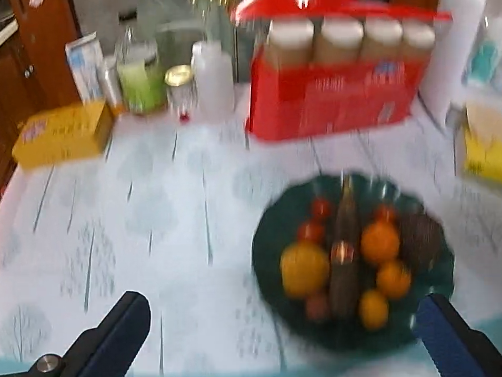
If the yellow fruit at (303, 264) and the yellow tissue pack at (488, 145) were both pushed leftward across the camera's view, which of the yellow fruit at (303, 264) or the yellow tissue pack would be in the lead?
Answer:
the yellow fruit
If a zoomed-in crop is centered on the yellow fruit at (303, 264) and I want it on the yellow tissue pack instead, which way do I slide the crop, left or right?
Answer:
right
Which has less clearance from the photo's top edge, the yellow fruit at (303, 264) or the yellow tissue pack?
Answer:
the yellow tissue pack
